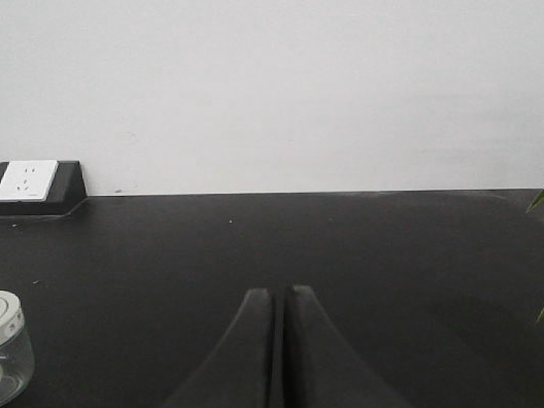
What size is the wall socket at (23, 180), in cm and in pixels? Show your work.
True span ~ 8.7 cm
Edge pixels: (1, 180), (52, 180)
Span in pixels = 52 - 1 = 51 px
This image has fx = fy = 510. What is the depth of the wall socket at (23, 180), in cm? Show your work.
Depth = focal length * true span / span in pixels = 510 * 8.7 / 51 = 87.0 cm
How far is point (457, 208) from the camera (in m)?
0.83
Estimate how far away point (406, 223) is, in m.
0.78
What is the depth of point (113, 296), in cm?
60.4
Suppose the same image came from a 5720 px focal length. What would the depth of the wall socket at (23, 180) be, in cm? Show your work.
Depth = focal length * true span / span in pixels = 5720 * 8.7 / 51 = 975.8 cm
